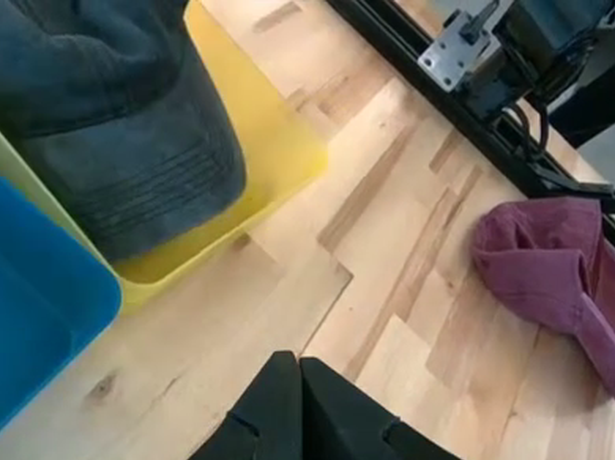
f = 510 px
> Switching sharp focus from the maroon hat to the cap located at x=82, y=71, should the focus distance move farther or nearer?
nearer
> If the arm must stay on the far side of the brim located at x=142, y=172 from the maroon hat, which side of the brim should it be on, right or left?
left
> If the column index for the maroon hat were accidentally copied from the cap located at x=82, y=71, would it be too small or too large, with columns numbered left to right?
too small
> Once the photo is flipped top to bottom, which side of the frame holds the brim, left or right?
left
